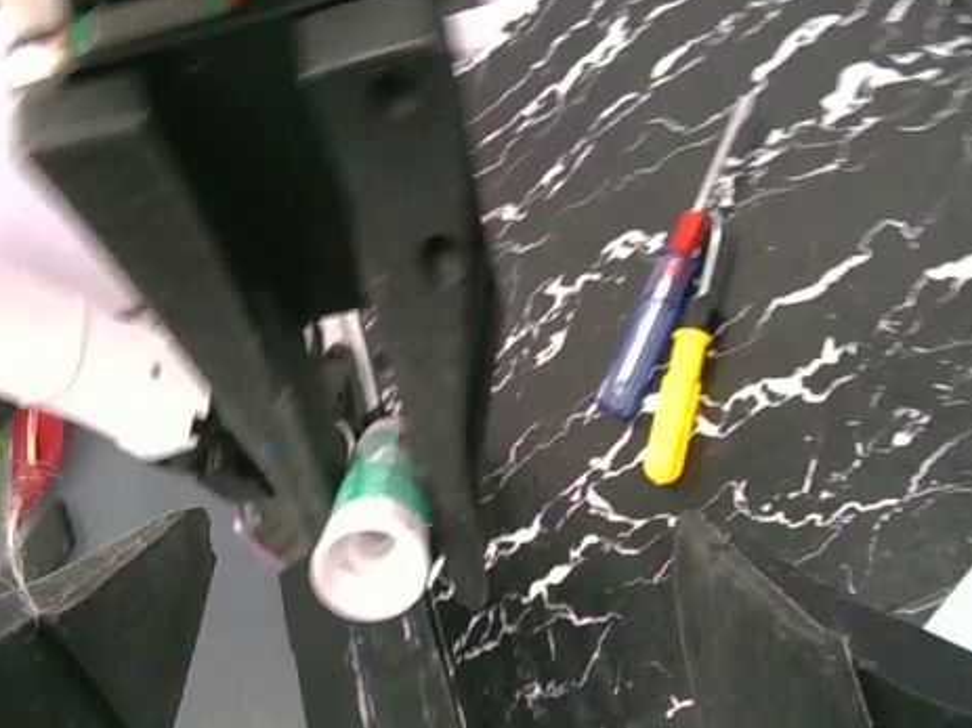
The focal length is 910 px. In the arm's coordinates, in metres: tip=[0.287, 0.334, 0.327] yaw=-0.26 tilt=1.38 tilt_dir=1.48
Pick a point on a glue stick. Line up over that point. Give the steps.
Glue stick: at (374, 554)
Where the gripper would land: (950, 708)
Offset right in the picture ~ -0.020 m
Offset up in the picture ~ 0.000 m
Picture right, in the arm's axes = (cos(yaw), sin(yaw)) = (cos(-0.26), sin(-0.26)) = (0.966, -0.257)
Picture up, in the arm's axes = (-sin(yaw), cos(yaw)) = (0.257, 0.966)
Move = offset right * picture right + offset up * picture up = -0.020 * (0.966, -0.257) + 0.000 * (0.257, 0.966) = (-0.019, 0.005) m
Target = tip + move = (0.287, 0.334) + (-0.019, 0.005) = (0.268, 0.339) m
Length of the move = sqrt((-0.019)**2 + 0.005**2) = 0.01965 m
Lined up before moving (within 0.02 m)? 0.01965 < 0.02, so yes
